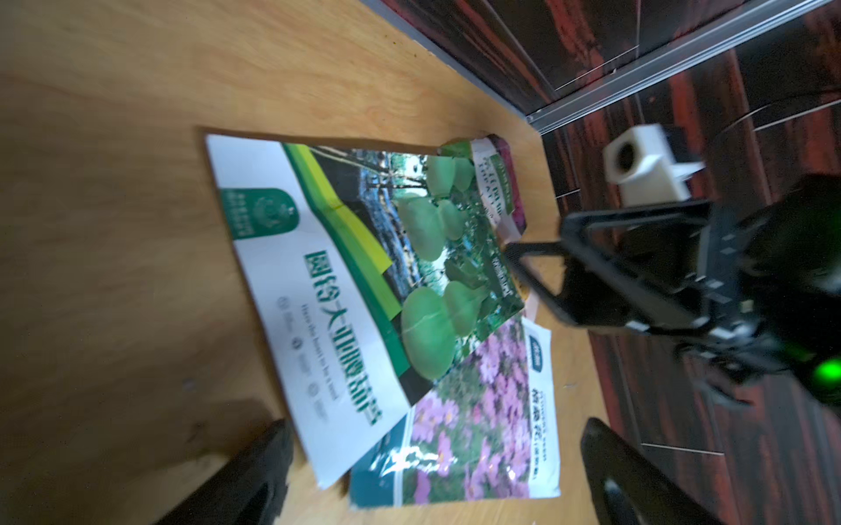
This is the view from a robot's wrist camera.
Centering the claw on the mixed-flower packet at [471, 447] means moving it 21 millimetres right and 61 millimetres down.
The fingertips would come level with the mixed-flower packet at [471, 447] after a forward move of 35 millimetres.
